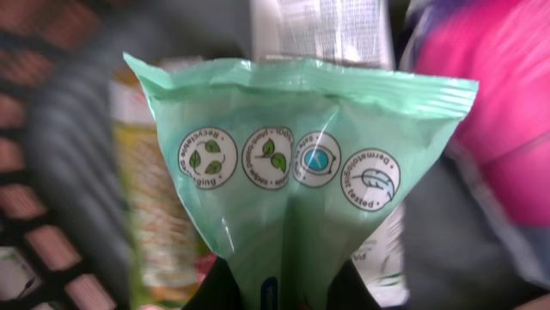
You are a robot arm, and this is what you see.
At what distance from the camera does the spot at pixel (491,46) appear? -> The spot at pixel (491,46) sits about 8.3 centimeters away.
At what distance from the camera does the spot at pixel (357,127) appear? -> The spot at pixel (357,127) sits about 8.4 centimeters away.
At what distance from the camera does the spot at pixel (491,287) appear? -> The spot at pixel (491,287) sits about 13.7 centimeters away.
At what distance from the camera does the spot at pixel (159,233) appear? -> The spot at pixel (159,233) sits about 12.1 centimeters away.
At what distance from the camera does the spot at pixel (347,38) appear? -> The spot at pixel (347,38) sits about 10.4 centimeters away.
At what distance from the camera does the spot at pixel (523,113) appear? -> The spot at pixel (523,113) sits about 8.3 centimeters away.
